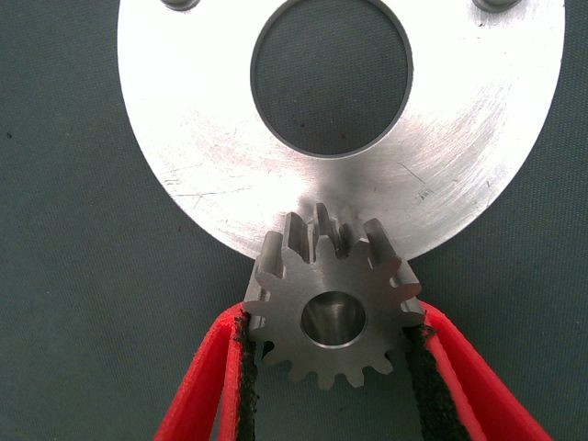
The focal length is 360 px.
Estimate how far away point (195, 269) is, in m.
0.14
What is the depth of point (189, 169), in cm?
12.5
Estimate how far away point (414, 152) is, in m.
0.12
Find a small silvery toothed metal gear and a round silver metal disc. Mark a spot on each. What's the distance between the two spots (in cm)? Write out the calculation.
Small silvery toothed metal gear: at (322, 333), depth: about 8.6 cm
Round silver metal disc: at (464, 132), depth: about 11.4 cm
Gap across the image: about 7.4 cm
Depth gap = 11.4 - 8.6 = 2.8 cm
Total distance = sqrt(gap across the image^2 + depth gap^2) = sqrt(7.4^2 + 2.8^2) = 7.9 cm
